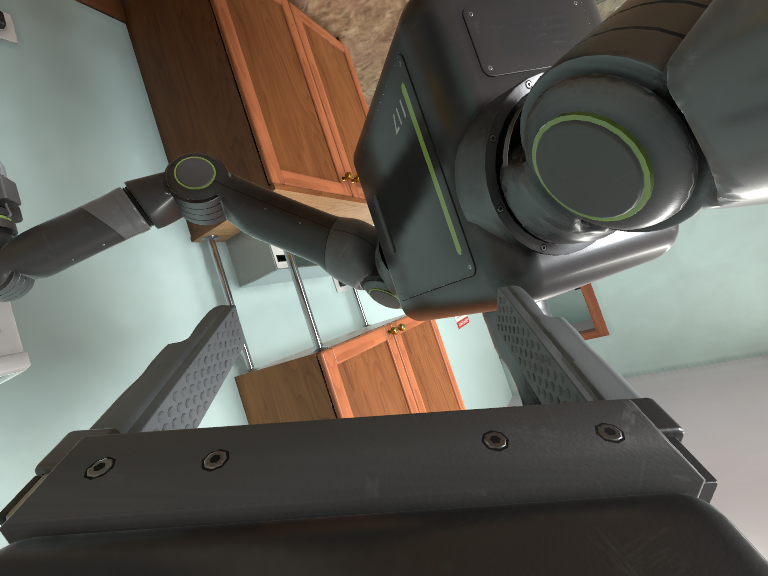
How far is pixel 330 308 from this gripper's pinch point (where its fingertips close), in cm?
160.2

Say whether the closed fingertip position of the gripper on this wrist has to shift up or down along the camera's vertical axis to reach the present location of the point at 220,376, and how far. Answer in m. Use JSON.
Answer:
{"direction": "down", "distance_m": 0.021}

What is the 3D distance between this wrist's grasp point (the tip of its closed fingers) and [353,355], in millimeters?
1009

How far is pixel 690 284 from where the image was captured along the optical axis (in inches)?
114.69

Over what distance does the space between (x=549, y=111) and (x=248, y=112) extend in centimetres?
107.6

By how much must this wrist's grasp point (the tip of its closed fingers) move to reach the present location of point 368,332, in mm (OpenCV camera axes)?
(-45, 138, 1099)

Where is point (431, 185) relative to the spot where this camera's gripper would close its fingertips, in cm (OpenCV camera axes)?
(4.8, -10.2, 16.5)

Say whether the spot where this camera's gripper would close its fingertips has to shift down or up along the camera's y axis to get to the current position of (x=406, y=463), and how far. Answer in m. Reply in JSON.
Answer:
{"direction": "down", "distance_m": 0.018}

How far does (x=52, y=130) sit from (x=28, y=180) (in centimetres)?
17.5

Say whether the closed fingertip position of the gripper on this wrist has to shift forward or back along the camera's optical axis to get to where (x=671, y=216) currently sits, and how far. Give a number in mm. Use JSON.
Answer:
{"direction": "forward", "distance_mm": 19}

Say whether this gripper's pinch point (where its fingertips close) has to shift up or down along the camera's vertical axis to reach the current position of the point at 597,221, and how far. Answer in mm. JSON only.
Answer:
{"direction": "up", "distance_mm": 49}

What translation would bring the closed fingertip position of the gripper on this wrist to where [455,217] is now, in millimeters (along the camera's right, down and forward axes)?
(65, -70, 143)

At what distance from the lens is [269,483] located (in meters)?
0.062

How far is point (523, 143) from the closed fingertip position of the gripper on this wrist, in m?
0.146

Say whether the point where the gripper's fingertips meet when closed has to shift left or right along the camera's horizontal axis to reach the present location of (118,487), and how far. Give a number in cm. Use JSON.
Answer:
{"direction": "left", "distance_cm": 3.8}

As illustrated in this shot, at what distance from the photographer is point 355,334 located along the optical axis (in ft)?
4.526

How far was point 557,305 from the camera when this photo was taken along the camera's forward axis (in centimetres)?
623.8

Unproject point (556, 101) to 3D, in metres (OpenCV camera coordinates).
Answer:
(0.081, -0.088, 0.176)

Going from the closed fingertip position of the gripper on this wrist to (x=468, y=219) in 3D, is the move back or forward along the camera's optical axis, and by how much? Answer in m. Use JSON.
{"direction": "forward", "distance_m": 0.128}

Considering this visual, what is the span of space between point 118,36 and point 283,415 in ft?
4.466
